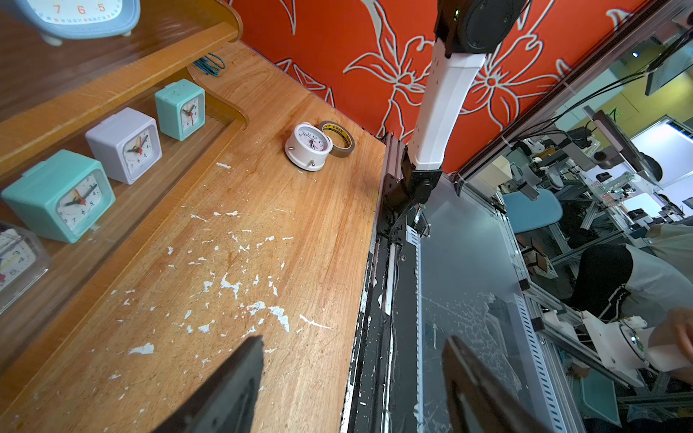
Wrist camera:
Someone named the side of the blue clock @ 61,196 that the white round clock @ 309,145 is on and got it wrong. Which side did they name, right or left?
A: left
B: right
A

With the camera's rightward direction counted as positive, is the sideways correction the gripper needs to line up with the blue clock @ 61,196 positive or negative?
A: positive
B: negative
B

Pulled directly away from the camera, would the white round clock @ 309,145 lead the way ahead of the blue clock @ 61,196?
A: no
B: yes
B

